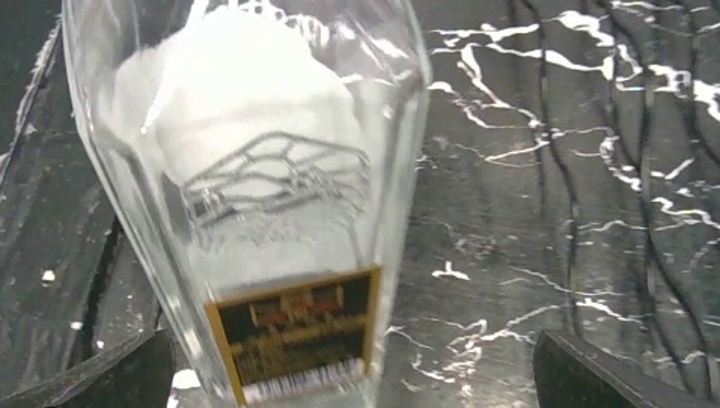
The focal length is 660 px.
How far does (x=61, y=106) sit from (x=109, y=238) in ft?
0.269

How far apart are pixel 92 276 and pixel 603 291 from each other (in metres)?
0.246

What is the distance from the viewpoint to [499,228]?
317 mm

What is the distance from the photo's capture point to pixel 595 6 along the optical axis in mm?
365

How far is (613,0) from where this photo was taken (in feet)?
1.202

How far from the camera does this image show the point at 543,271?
0.308 meters

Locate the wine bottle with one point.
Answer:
(249, 146)

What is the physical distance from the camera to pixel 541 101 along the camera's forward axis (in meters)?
0.343

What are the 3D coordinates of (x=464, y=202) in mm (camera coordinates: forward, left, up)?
(323, -51, 0)

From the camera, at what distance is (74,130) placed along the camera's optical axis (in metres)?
0.348

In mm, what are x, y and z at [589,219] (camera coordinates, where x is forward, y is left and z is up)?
(317, -111, -8)

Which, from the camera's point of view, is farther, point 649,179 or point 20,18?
point 20,18

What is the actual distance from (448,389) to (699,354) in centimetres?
11.5

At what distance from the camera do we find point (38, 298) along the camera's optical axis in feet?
1.026

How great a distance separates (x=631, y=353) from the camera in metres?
0.291

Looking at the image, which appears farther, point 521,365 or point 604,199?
point 604,199

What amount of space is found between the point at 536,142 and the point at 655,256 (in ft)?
0.263

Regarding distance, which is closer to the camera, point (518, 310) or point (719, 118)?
point (518, 310)
